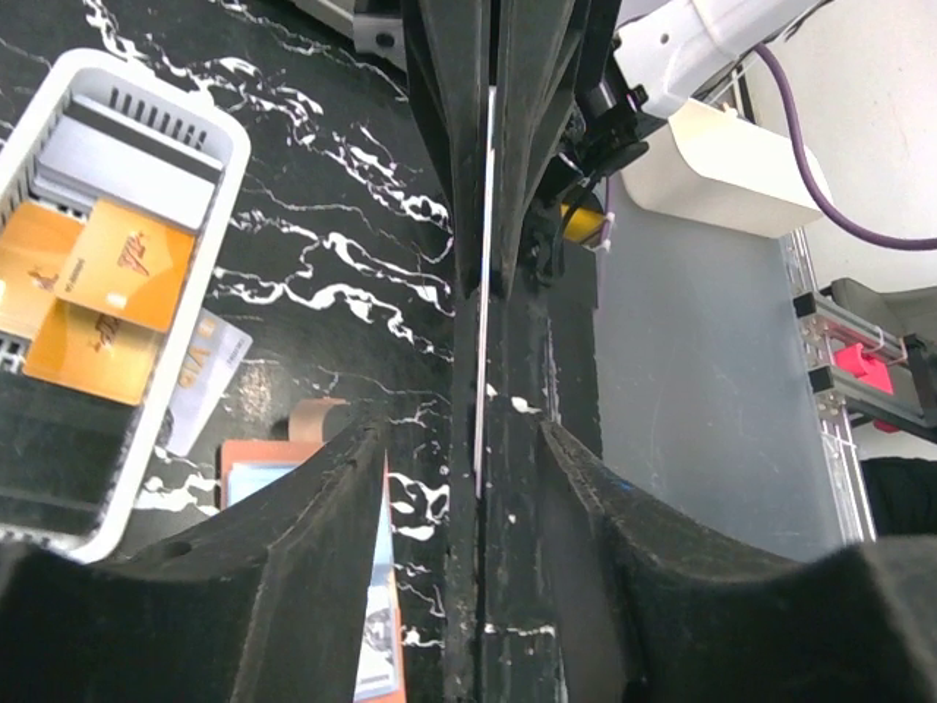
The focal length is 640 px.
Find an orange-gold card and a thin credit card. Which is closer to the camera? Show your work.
Orange-gold card: at (126, 270), depth ≈ 33.2 cm
Thin credit card: at (220, 343), depth ≈ 38.0 cm
Compare the depths: 33.2 < 38.0
Answer: orange-gold card
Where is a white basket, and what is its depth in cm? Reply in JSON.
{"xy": [91, 73], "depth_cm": 35.3}
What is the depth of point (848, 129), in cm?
250.6
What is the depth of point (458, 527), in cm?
44.4
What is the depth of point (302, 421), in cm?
39.0
